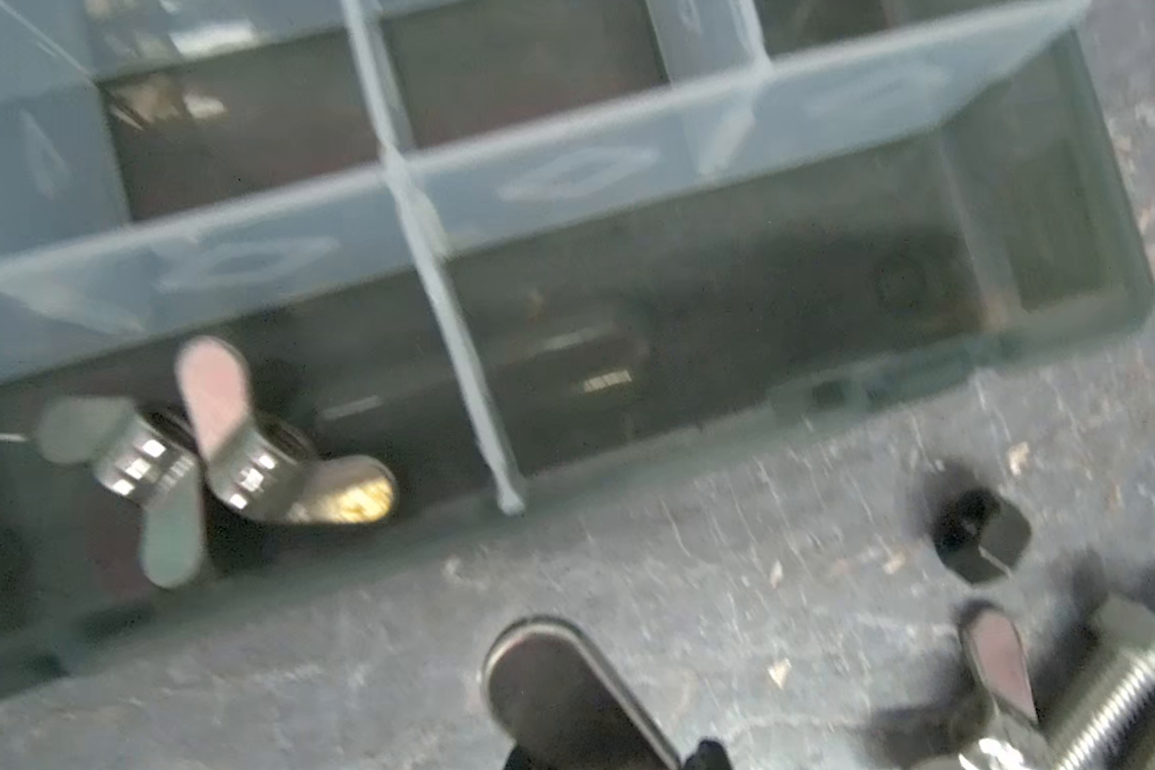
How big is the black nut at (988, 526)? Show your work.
Physical size ~ 2.1 cm
Edge pixels: (953, 571), (1008, 502)
Size in the image = sqrt((1008 - 953)**2 + (571 - 502)**2) = 88 px
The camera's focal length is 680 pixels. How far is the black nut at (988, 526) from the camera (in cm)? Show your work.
Distance = focal length * physical size / size in the image = 680 * 2.1 / 88 = 16.2 cm
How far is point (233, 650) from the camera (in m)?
0.167
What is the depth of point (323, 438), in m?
0.171
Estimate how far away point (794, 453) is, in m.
0.185
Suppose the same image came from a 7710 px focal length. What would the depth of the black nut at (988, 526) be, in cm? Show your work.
Distance = focal length * physical size / size in the image = 7710 * 2.1 / 88 = 184.0 cm
